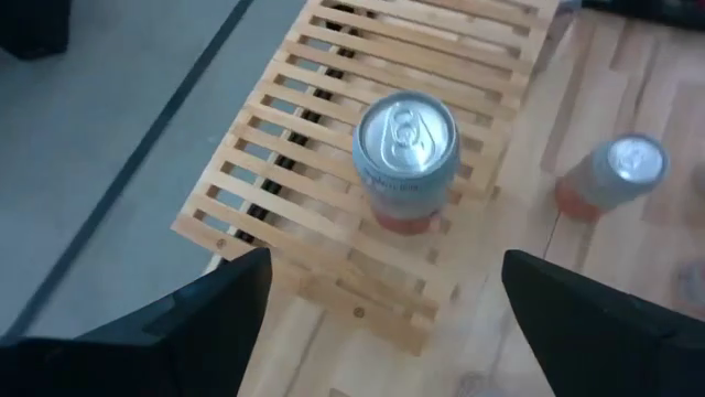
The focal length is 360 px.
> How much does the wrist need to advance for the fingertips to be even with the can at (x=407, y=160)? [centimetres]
~9.3 centimetres.
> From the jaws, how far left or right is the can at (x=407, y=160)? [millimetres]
17 millimetres right.
